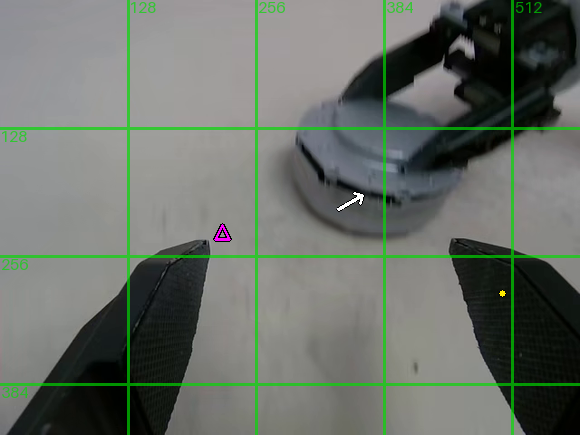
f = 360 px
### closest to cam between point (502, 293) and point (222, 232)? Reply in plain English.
Point (502, 293).

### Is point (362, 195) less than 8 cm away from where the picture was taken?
no

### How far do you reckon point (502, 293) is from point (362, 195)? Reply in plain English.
About 9.5 cm.

